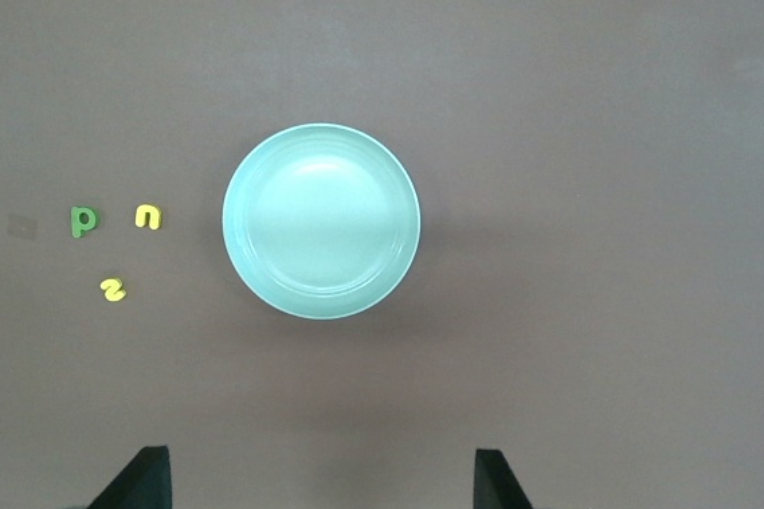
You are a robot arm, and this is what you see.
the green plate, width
~19.8cm
